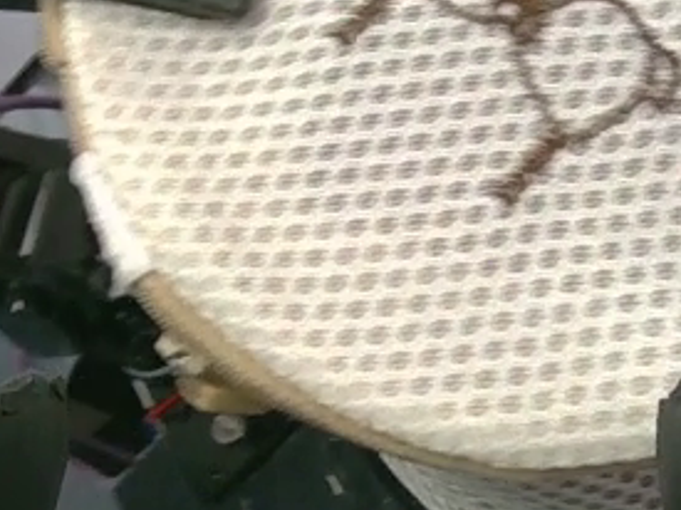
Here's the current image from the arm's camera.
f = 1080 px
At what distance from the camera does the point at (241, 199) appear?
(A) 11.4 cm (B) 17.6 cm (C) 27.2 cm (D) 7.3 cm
(B)
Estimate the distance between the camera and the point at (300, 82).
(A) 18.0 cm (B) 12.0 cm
(A)
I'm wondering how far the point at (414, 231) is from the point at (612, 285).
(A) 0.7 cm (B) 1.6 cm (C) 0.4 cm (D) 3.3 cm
(D)
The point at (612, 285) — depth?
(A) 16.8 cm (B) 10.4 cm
(A)
